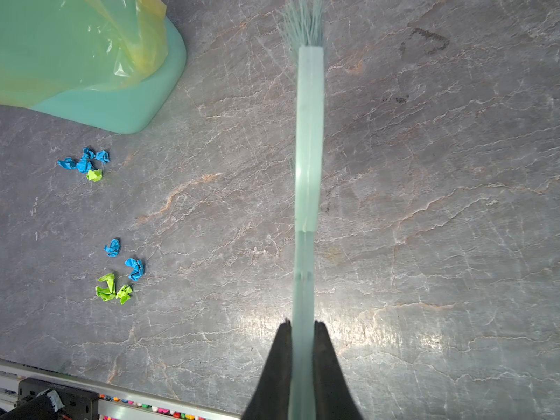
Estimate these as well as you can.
Q1. i need the depth for the point at <457, 243>
I need it in mm. Reply in plain English.
A1. Its depth is about 228 mm.

Q2. Work out how far the point at <384, 181> is from the camera's viewpoint. I need it in mm. Reply in plain English.
A2. The camera is 257 mm from the point at <384, 181>.

Q3. How far does the camera sit from the point at <140, 211>? I need it in mm. Reply in plain English.
A3. Depth: 402 mm.

Q4. Which of the point at <177, 28> or the point at <476, 326> is the shorter distance from the camera? Reply in plain English.
A4. The point at <476, 326>, it seems.

Q5. Compute the depth of the point at <538, 406> in camera coordinates. I need it in mm. Reply in plain English.
A5. Depth: 200 mm.

